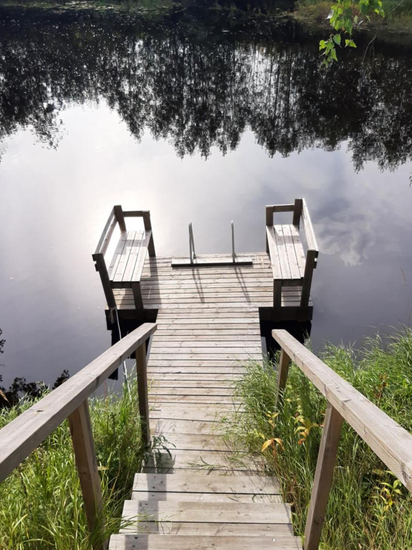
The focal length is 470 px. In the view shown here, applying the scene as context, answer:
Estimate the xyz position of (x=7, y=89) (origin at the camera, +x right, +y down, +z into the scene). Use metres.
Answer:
(-7.67, -7.19, 18.47)

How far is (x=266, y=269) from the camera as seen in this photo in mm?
8210

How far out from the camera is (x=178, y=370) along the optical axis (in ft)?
18.8

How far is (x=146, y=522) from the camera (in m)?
2.77

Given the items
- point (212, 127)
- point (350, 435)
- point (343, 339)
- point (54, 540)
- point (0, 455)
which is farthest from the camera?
point (212, 127)

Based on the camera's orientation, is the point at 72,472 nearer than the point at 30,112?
Yes

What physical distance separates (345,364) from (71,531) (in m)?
3.02

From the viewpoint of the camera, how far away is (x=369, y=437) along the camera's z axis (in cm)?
159

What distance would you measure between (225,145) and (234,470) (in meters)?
12.3

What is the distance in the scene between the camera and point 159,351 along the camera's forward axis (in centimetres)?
632

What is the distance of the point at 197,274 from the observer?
819 centimetres

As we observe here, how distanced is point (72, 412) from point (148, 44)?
25412mm

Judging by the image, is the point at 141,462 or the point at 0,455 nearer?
the point at 0,455

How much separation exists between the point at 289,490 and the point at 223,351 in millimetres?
3171

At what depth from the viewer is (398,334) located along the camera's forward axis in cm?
697

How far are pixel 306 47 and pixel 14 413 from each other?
21.9 meters

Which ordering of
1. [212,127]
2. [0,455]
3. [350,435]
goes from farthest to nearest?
[212,127] > [350,435] > [0,455]

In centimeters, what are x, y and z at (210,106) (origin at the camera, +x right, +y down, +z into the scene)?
(18, -602, 1679)

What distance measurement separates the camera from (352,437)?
3251 mm

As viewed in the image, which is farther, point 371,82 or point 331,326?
point 371,82

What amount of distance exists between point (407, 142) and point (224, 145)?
5.33 meters

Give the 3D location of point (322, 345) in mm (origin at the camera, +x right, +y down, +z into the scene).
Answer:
(1782, 1080, 7125)

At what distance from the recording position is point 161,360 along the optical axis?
19.7 feet
